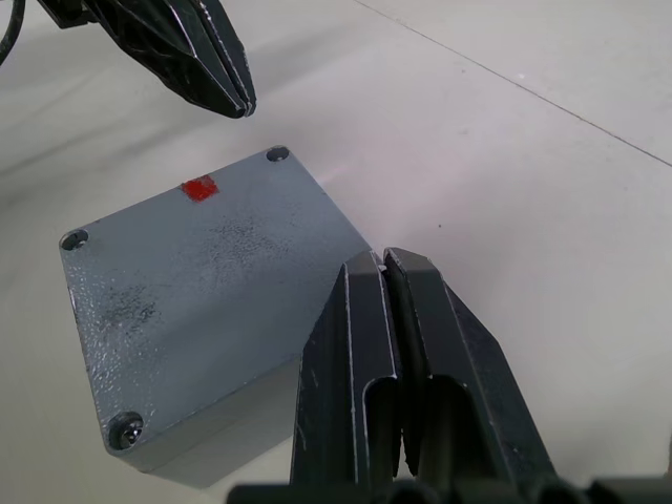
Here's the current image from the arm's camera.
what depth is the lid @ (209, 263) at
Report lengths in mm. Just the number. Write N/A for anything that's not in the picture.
113
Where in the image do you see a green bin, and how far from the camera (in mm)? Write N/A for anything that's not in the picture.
N/A
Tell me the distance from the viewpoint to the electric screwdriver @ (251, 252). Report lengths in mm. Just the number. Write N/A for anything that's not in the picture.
N/A
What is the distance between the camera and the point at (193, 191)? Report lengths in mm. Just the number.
131
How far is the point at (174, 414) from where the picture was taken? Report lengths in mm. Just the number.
88
